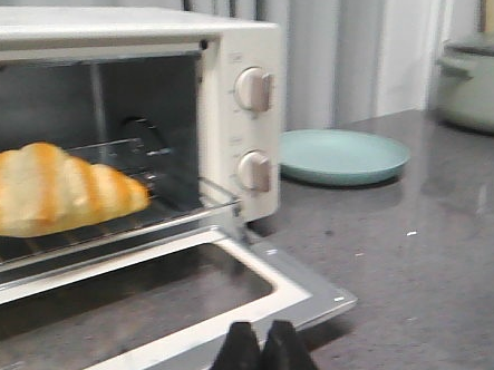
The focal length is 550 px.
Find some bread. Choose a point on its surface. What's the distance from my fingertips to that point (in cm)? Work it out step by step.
Where the fingertips would meet: at (258, 361), depth ≈ 11.6 cm
Bread: at (32, 191), depth ≈ 34.5 cm
Ahead = object depth - fingertip depth = 34.5 - 11.6 = 22.9 cm
Right of the fingertips ≈ -14.1 cm
Down from the fingertips ≈ -4.2 cm
Distance = √(ahead² + right² + down²) = √(22.9² + (-14.1)² + (-4.2)²) = 27.2 cm
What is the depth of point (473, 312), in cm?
42.7
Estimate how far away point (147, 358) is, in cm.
32.1
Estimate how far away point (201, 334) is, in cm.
34.0
